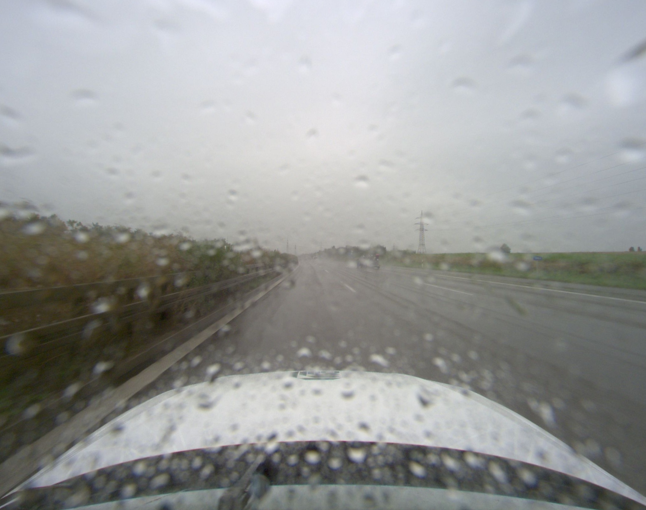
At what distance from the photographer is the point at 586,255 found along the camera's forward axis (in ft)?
73.8

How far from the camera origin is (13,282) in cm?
394

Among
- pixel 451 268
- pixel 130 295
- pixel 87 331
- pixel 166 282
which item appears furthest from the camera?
pixel 451 268

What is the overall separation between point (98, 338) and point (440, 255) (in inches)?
1776

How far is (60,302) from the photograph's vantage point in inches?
173

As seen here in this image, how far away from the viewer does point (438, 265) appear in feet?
131

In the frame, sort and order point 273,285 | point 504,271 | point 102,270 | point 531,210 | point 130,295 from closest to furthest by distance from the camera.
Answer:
point 102,270 < point 130,295 < point 273,285 < point 531,210 < point 504,271

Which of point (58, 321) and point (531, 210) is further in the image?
point (531, 210)

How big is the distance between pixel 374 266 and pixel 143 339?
3287 cm

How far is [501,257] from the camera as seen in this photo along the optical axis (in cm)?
3094

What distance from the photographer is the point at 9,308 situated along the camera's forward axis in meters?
3.31

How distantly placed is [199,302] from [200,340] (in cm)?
209

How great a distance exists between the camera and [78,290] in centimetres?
421

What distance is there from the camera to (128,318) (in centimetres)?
500

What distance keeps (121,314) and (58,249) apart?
1463 mm

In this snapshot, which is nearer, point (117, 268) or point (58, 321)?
point (58, 321)

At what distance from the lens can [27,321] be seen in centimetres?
376

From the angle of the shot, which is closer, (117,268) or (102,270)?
(102,270)

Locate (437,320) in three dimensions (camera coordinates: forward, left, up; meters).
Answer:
(7.06, -2.56, -1.47)

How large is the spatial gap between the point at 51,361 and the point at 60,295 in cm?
99

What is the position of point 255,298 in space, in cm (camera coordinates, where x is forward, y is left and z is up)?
(1145, 256, -161)

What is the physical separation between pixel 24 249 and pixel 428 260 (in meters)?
46.3

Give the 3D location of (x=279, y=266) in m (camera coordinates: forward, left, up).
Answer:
(28.97, 4.21, -1.04)
